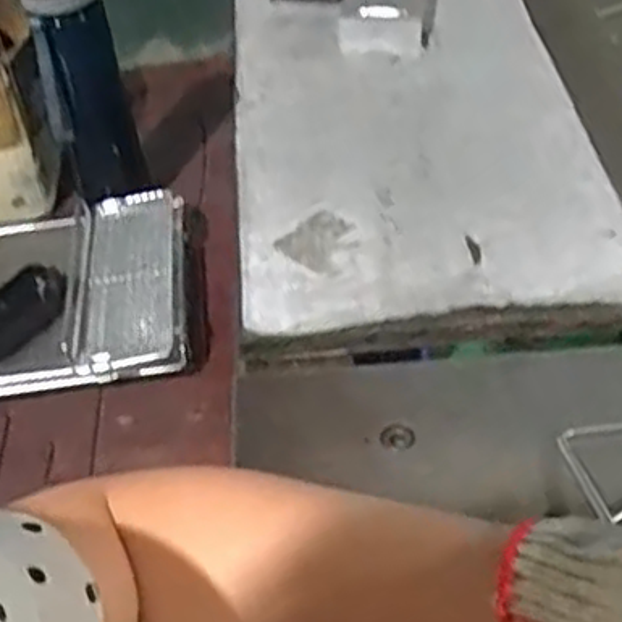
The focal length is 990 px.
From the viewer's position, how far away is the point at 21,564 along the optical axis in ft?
1.120

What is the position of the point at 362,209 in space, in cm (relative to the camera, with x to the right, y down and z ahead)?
(3.2, -6.4, 62.7)

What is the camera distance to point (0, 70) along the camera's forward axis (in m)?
0.966

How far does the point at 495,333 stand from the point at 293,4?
1.327 ft

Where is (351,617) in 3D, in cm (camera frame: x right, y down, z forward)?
(1.4, 10.8, 34.8)

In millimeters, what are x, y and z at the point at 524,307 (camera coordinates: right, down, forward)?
(119, -2, 556)

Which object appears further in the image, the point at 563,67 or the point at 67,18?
the point at 67,18

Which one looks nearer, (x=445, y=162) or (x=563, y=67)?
(x=445, y=162)

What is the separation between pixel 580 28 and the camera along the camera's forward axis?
2.591 feet

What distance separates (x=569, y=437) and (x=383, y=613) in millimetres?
177

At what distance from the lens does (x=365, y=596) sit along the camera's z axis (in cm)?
34.0

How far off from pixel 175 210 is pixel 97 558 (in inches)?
25.71

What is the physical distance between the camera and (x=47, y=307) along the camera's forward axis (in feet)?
2.955

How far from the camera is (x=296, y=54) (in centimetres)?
79.7

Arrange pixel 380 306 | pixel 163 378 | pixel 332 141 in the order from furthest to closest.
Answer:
pixel 163 378 > pixel 332 141 > pixel 380 306

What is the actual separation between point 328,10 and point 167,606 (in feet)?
1.855

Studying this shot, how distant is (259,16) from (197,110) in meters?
0.426

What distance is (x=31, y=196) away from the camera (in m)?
1.077

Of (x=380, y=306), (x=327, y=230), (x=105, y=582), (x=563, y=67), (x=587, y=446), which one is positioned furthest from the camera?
(x=563, y=67)

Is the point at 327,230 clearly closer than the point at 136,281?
Yes

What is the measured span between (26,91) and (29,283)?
0.689 ft

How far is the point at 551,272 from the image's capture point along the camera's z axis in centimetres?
57.3

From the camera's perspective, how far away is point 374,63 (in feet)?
2.482
